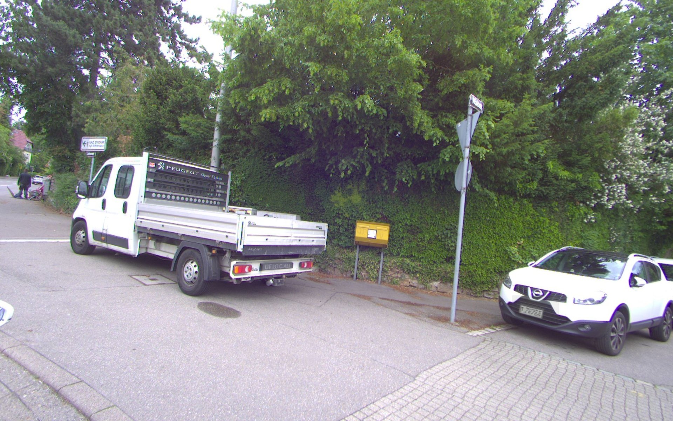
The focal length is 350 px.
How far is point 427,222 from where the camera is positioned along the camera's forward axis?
349 inches

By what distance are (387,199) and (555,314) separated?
4565 millimetres

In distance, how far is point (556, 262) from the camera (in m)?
7.60

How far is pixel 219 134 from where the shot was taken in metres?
9.81

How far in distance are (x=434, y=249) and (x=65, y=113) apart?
57.8 ft

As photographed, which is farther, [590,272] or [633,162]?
[633,162]

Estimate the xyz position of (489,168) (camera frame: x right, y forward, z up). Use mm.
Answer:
(3489, 7972, 1149)

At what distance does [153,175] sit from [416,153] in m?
5.60

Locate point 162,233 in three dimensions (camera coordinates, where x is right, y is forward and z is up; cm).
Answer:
(-297, 584, -22)

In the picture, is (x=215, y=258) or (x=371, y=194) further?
(x=371, y=194)

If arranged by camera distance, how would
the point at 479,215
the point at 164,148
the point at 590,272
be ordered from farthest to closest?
the point at 164,148
the point at 479,215
the point at 590,272

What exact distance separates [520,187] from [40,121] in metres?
20.2

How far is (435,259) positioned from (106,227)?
24.4ft

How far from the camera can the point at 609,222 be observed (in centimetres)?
1052

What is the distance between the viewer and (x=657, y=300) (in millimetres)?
6328

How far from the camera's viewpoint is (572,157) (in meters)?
9.34

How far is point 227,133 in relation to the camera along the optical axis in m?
10.3

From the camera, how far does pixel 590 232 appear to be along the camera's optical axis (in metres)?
9.85

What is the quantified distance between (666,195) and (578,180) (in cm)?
416

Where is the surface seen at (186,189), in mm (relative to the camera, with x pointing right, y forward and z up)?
(-3129, 7126, 594)

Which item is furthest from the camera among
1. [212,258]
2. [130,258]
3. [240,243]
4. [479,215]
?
[479,215]

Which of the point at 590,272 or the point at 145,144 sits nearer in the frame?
the point at 590,272

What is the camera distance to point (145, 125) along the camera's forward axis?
1117 cm
